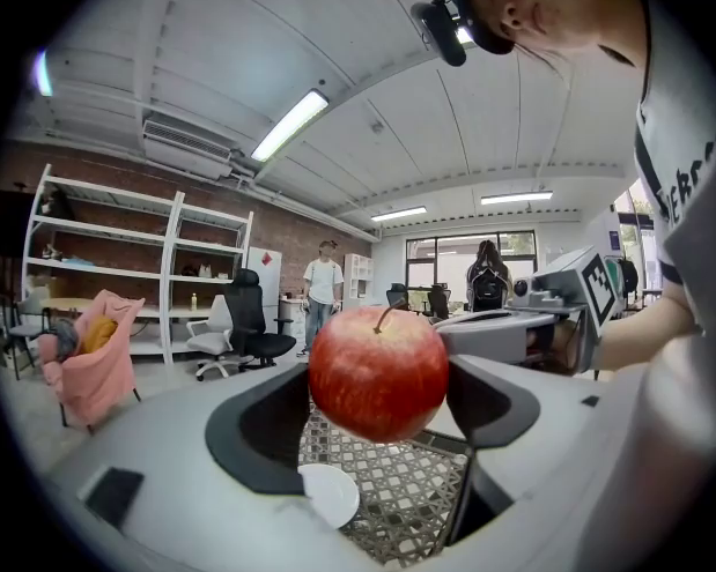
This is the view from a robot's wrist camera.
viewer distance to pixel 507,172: 159 cm.
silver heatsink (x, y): No silver heatsink in this image.
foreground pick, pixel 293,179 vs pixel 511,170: Pixel 511,170.
